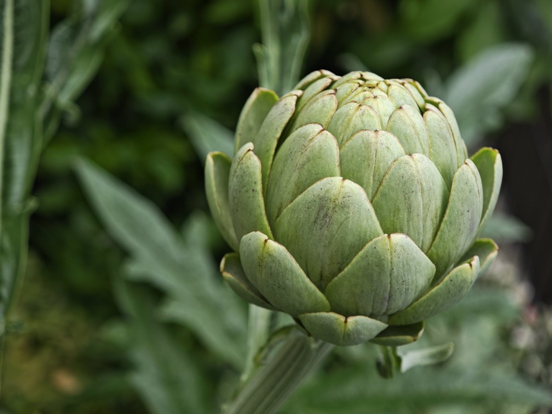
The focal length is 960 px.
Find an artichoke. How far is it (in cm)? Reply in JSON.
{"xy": [353, 207], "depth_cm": 28.7}
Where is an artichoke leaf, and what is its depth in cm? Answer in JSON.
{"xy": [458, 218], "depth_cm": 29.5}
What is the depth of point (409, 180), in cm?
29.0
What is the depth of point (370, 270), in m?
0.286
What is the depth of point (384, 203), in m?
0.291
